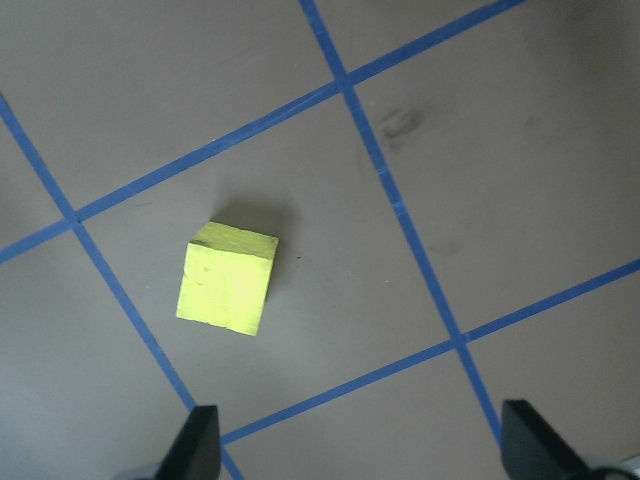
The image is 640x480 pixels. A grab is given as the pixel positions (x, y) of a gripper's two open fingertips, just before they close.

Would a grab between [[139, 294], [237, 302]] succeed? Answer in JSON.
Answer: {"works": false, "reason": "finger_hits_object"}

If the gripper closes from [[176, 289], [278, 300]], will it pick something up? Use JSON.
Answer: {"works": true}

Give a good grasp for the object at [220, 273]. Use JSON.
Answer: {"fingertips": [[178, 264], [282, 287]]}

